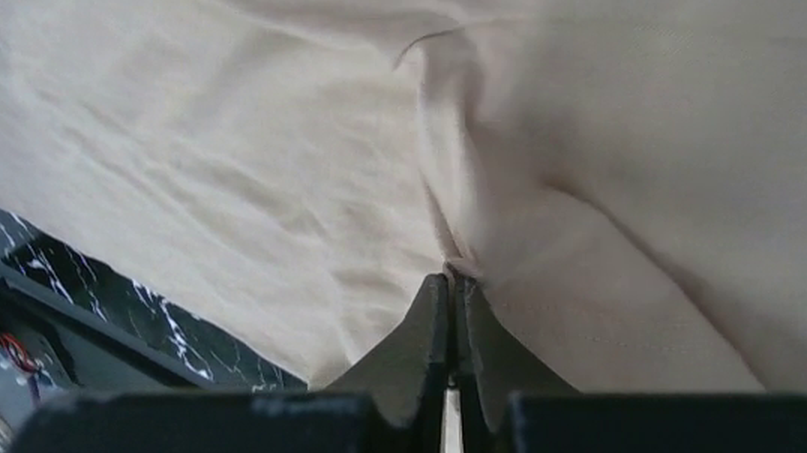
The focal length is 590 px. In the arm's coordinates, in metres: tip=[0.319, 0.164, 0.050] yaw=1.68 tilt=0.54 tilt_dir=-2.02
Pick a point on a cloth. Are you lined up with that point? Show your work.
Cloth: pixel (621, 77)
Spot straight below the gripper: (462, 273)
Offset right in the picture ~ 0.027 m
Offset up in the picture ~ 0.048 m
Picture right, in the arm's axes = (cos(yaw), sin(yaw)) = (cos(1.68), sin(1.68)) = (-0.109, 0.994)
Picture up, in the arm's axes = (-sin(yaw), cos(yaw)) = (-0.994, -0.109)
Move = offset right * picture right + offset up * picture up = 0.027 * (-0.109, 0.994) + 0.048 * (-0.994, -0.109) = (-0.051, 0.022) m
Goal = tip + move = (0.319, 0.164) + (-0.051, 0.022) = (0.268, 0.186) m
Distance to move = sqrt((-0.051)**2 + 0.022**2) = 0.056 m
Lined up (within 0.02 m)? 0.056 >= 0.02, so no
